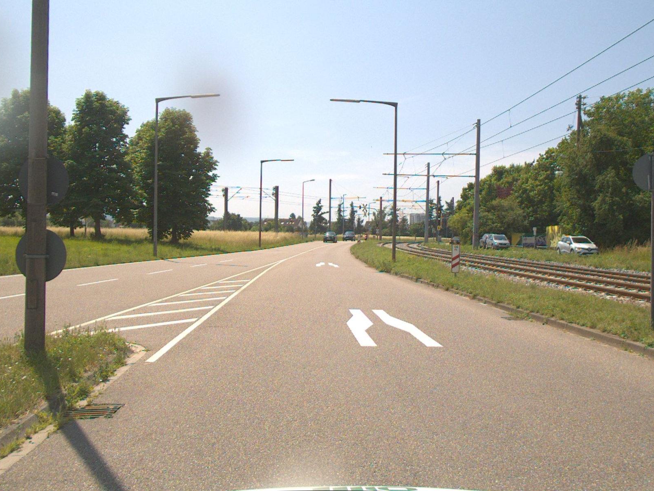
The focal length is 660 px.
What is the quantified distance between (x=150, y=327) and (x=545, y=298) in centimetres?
899

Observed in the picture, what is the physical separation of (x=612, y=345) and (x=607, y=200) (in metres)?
39.1

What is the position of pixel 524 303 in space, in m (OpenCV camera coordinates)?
(4.40, 1.24, 14.73)

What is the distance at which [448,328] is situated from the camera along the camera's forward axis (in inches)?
470

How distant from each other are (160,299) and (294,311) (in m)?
3.89

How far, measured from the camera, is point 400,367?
8.25 metres

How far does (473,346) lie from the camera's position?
32.1ft

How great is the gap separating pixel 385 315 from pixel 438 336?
9.59 ft

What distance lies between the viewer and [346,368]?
813cm

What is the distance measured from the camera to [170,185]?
52.3 metres

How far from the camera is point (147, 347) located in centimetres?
915

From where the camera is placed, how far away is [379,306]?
15.4m

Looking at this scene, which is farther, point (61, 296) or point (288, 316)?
point (61, 296)

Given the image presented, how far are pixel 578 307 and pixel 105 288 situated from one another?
12358mm

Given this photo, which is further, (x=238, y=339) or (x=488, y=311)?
(x=488, y=311)

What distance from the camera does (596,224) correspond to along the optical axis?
4880cm

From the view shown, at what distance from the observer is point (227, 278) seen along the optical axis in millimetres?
24276

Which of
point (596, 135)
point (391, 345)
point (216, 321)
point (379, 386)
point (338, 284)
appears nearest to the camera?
point (379, 386)

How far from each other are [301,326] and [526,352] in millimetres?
4047

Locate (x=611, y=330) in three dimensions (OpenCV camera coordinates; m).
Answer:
(4.70, 1.34, 10.88)

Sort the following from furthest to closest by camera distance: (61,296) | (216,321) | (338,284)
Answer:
(338,284) > (61,296) > (216,321)

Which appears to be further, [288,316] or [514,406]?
[288,316]

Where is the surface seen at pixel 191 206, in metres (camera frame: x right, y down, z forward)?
(-10.99, -3.01, 53.38)
